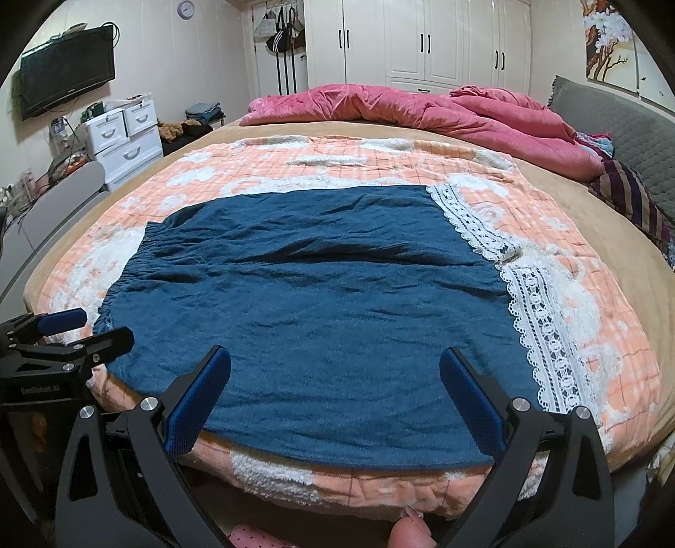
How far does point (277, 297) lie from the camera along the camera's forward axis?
233 millimetres

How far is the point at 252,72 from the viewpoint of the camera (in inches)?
98.89

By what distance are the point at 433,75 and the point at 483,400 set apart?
2.887m

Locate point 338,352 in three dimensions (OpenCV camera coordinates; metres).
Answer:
(0.002, 0.057, 0.191)

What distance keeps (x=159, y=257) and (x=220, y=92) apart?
3.019 metres

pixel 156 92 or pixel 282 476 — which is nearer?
pixel 282 476

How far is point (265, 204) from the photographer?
37.2cm

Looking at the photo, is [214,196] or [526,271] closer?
[526,271]

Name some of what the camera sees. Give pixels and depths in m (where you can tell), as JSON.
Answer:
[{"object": "rumpled pink quilt", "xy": [421, 110], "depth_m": 0.827}, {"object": "bed", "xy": [589, 220]}]

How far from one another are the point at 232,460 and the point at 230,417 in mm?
39

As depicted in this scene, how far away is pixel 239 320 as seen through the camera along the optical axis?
0.214m

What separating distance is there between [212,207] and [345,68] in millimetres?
2617

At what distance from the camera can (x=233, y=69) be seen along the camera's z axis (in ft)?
7.288

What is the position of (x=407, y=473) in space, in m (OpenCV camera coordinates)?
(0.049, 0.134, 0.135)

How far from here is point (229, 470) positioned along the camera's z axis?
0.147 metres

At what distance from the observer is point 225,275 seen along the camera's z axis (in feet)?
0.815

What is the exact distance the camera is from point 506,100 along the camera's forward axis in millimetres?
838

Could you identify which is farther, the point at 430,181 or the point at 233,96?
the point at 233,96
